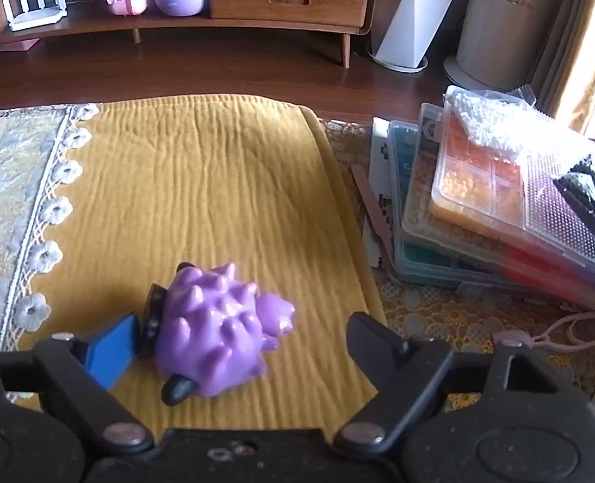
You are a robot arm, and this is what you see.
(1) Which is more close to camera, the spot at (47, 19) or the spot at (113, 307)? Answer in a sentence.
Solution: It looks like the spot at (113, 307) is nearer.
(2) Which is more close to camera, the spot at (531, 115) or the spot at (370, 350)? Answer in a sentence.
Solution: It looks like the spot at (370, 350) is nearer.
(3) Which is more close to camera, the spot at (99, 412) or the spot at (481, 146)? Answer in a sentence.
Solution: It looks like the spot at (99, 412) is nearer.
(4) At what distance from the camera does the spot at (334, 199) appear? Tell me briefly.
Solution: Around 9.4 inches.
(5) Taking depth into account, what's the distance between the spot at (334, 199) and the spot at (99, 412)? Answer in a sentence.
Solution: The distance is about 7.8 inches.
